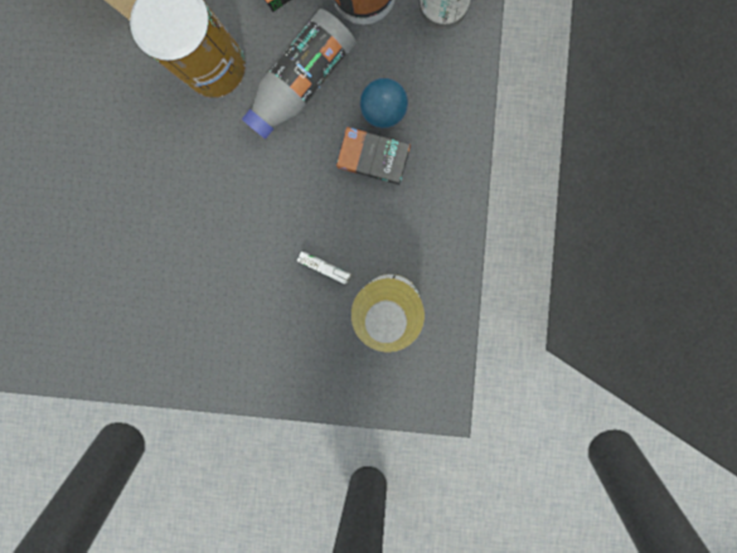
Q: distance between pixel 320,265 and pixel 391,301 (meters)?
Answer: 0.15 m
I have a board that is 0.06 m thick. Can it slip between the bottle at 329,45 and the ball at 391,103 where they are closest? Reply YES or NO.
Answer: NO
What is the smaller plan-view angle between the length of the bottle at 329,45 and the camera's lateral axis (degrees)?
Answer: 50°
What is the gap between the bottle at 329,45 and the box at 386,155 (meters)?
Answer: 0.05 m
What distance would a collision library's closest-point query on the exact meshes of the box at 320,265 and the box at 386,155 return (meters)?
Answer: 0.09 m
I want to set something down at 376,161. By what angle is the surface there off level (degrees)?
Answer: 0°
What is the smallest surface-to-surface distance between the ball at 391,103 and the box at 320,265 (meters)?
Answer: 0.14 m
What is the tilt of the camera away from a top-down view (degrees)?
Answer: 4°
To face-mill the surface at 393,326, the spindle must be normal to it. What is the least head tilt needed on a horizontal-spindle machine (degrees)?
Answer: 90°
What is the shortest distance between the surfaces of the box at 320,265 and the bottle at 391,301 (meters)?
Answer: 0.02 m
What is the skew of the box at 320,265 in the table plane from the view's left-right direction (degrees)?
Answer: 26°
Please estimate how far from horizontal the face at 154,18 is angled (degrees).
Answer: 0°
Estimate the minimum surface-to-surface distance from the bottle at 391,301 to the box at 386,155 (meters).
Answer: 0.09 m
